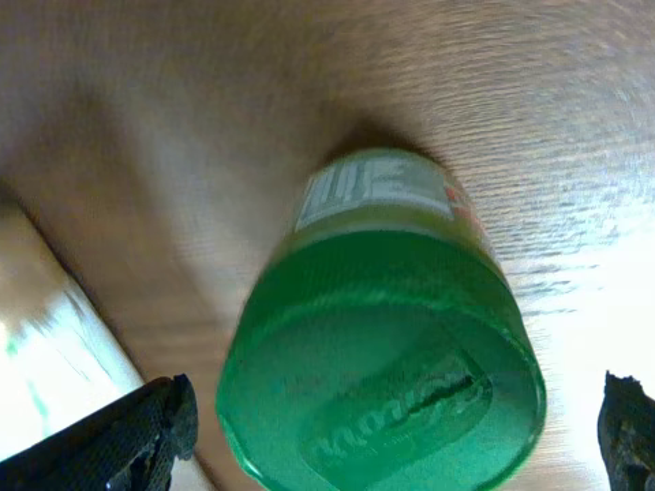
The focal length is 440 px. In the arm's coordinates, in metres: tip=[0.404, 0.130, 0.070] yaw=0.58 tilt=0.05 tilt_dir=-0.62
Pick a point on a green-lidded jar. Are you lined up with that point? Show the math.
Green-lidded jar: at (381, 396)
Spot straight below the gripper: (384, 406)
Offset right in the image ≈ 0.000 m
Offset up in the image ≈ 0.009 m
Image right, in the arm's axes = (cos(yaw), sin(yaw)) = (cos(0.58), sin(0.58)) = (0.836, 0.548)
Image up, in the arm's axes = (-sin(yaw), cos(yaw)) = (-0.548, 0.836)
Move = offset right × image right + offset up × image up = 0.000 × (0.836, 0.548) + 0.009 × (-0.548, 0.836) = (-0.005, 0.008) m
New position = tip + move = (0.404, 0.130) + (-0.005, 0.008) = (0.399, 0.138) m
Distance to move = √((-0.005)² + 0.008²) = 0.009 m
Lined up (within 0.02 m)? 0.009 < 0.02, so yes
